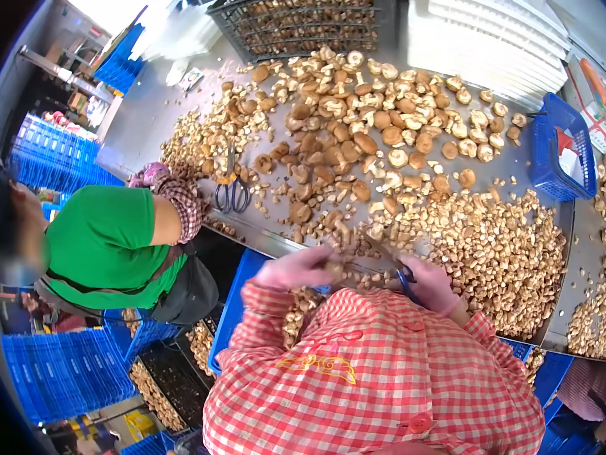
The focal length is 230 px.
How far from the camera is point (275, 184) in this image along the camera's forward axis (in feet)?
1.940

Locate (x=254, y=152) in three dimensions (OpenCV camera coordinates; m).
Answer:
(-0.144, -0.217, 0.639)

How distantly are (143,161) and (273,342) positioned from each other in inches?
34.89

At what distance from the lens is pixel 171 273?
20.04 inches

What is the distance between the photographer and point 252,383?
188mm

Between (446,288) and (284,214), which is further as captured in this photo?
(284,214)

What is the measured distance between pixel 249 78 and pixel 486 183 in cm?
79.4

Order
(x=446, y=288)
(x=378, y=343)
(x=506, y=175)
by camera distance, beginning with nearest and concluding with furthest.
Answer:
(x=378, y=343) < (x=446, y=288) < (x=506, y=175)

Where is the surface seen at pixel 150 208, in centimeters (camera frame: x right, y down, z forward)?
(-28.6, -3.4, 36.4)

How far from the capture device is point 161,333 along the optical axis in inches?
45.34

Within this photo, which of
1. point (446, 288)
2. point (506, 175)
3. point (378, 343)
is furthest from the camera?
point (506, 175)

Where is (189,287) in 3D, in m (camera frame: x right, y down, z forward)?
(-0.284, 0.148, 0.515)

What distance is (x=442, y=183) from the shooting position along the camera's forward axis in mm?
437

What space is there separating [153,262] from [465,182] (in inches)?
28.97

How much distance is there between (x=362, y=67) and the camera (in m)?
0.569

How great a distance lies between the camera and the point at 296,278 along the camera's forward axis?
1.237ft

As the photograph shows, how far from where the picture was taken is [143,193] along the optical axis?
1.202ft

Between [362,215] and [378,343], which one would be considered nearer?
[378,343]

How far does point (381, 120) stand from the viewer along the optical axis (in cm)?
49.7

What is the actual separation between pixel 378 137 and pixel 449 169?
0.197 meters

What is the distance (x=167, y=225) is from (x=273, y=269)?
0.242 meters

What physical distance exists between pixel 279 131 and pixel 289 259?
15.85 inches
